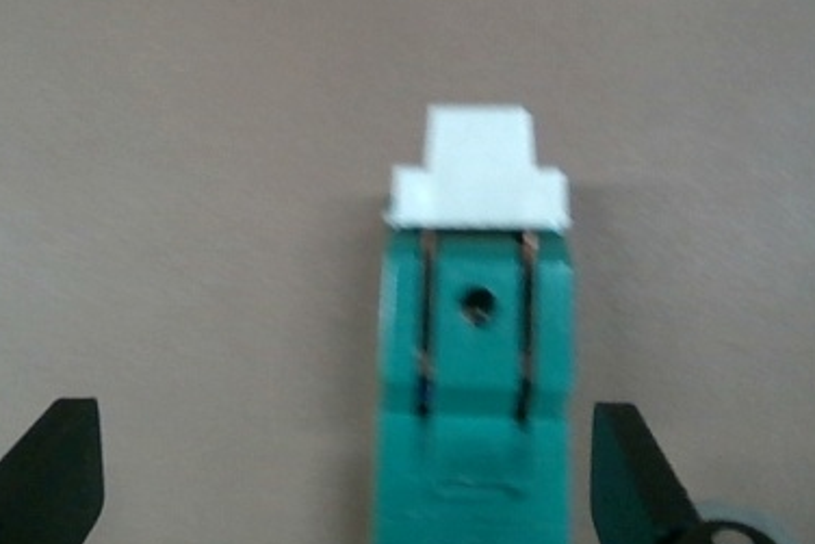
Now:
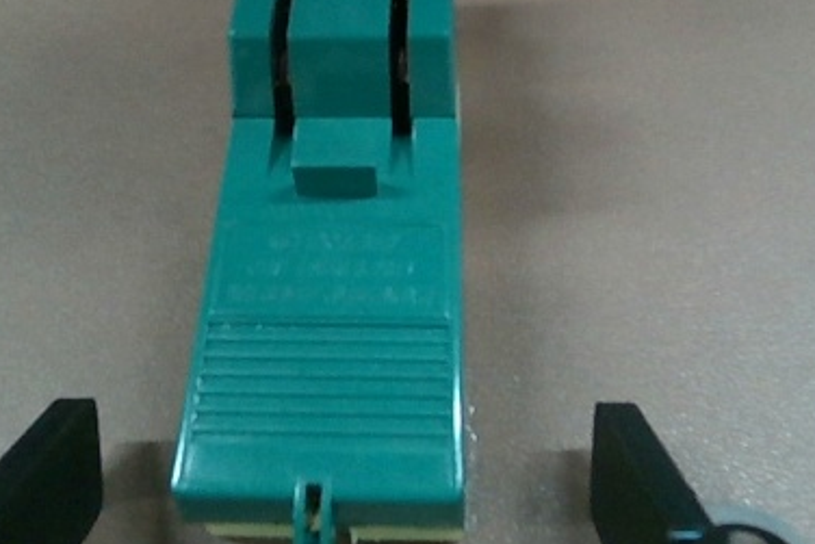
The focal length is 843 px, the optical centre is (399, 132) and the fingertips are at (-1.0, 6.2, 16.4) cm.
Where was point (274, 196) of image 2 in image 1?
[421, 493]
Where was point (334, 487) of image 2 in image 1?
out of view
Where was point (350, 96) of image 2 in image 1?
[480, 408]
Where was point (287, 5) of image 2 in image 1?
[424, 320]
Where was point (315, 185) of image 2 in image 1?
[454, 490]
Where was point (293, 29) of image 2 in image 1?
[436, 367]
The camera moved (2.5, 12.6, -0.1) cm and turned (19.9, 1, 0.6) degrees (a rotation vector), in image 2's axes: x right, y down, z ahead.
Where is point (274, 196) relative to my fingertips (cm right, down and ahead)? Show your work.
Same point in image 1: (421, 493)
Lens distortion: small
Without the rotation = (421, 493) rotated by (-19.9, -1, -0.6) degrees = (416, 920)
Parallax in y = 920 - 196 = 724 px
Pixels from centre = 920 - 132 = 788 px
Depth = (focal length × move down - pixels from centre × move ahead) / parallax = (843 × 12.6 - 788 × (-0.1)) / 724 = (10621.8 - (-78.8)) / 724 = 10700.6 / 724 = 14.8 cm
Right of the camera = (x - centre x) × depth / focal length = (274 - 399) × 14.8 / 843 = -2.2 cm
Down from the camera = (y - centre y) × depth / focal length = (196 - 132) × 14.8 / 843 = 1.1 cm
Offset = (right, down, depth) - fingertips = (-2.2, 1.1, 14.8) - (-1.0, 6.2, 16.4) = (-1.2, -5.1, -1.6) cm
Would closing now pinch that exact spot? no
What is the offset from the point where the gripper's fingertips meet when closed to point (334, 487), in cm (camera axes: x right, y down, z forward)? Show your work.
Same point in image 1: out of view, so can't triangulate
Estimated depth ≈ 11.8 cm
Right of the camera = (x - centre x) × depth / focal length = (334 - 399) × 11.8 / 843 = -0.9 cm
Down from the camera = (y - centre y) × depth / focal length = (487 - 132) × 11.8 / 843 = 5.0 cm
Offset = (right, down, depth) - fingertips = (-0.9, 5.0, 11.8) - (-1.0, 6.2, 16.4) = (0.1, -1.2, -4.6) cm
Would closing now pinch that exact spot? maybe
